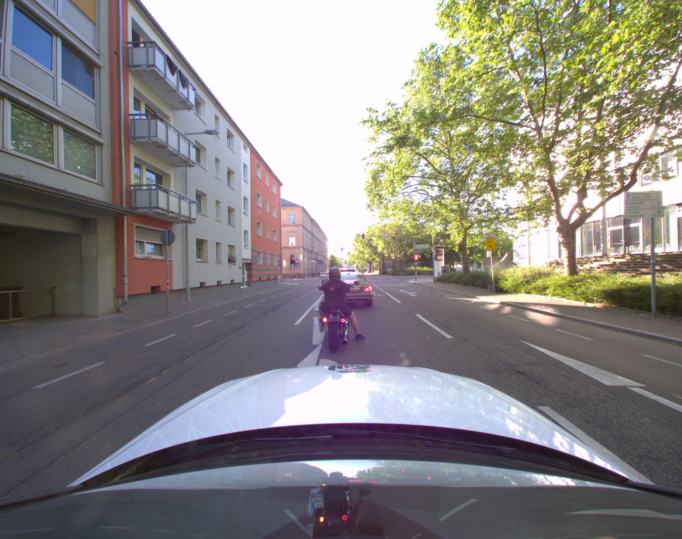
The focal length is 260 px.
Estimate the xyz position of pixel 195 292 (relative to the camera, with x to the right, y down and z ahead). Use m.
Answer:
(-8.46, 1.35, 14.36)

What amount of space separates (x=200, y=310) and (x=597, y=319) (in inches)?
541

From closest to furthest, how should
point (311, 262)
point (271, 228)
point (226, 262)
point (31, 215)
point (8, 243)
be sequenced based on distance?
point (31, 215)
point (8, 243)
point (226, 262)
point (271, 228)
point (311, 262)

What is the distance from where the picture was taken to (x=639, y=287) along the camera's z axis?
26.6 ft

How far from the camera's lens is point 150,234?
1137 cm

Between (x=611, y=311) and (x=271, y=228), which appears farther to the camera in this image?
(x=271, y=228)

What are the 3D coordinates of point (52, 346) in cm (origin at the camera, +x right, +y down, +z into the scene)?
(-658, 174, 572)

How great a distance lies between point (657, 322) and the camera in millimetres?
6555

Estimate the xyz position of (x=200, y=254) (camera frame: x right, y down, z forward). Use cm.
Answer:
(-873, -78, 1534)

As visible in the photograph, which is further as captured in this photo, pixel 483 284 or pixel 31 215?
pixel 483 284

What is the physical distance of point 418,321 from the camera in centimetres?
747

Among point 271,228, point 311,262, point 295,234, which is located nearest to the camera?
point 271,228

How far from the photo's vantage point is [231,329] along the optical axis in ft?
23.6

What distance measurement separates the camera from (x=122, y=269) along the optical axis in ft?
31.4

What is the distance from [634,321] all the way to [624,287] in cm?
236

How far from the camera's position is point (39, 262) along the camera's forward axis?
9095 mm

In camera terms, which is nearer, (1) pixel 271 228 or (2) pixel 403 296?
(2) pixel 403 296

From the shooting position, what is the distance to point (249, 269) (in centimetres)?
2232

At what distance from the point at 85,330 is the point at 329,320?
7.47 m

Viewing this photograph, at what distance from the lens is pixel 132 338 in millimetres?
6368

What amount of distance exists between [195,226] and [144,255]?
3.58 metres

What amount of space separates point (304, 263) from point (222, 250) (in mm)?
33872

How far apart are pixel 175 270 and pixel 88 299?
12.5 feet
